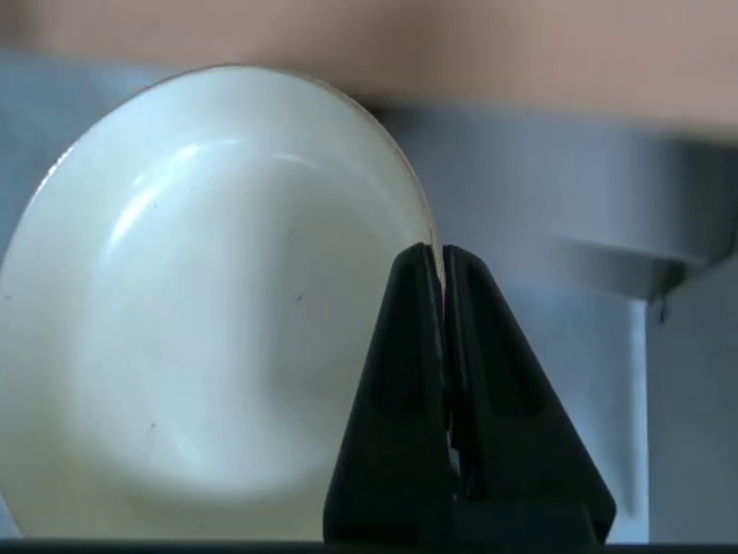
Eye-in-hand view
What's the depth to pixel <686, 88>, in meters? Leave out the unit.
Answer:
0.179
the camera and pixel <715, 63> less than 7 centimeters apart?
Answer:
No
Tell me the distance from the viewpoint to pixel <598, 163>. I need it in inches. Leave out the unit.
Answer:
21.0
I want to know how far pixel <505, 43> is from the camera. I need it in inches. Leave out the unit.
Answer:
8.0
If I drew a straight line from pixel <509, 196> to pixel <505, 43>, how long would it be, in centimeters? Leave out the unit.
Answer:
37.5
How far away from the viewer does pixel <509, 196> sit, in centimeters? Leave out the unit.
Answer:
56.4
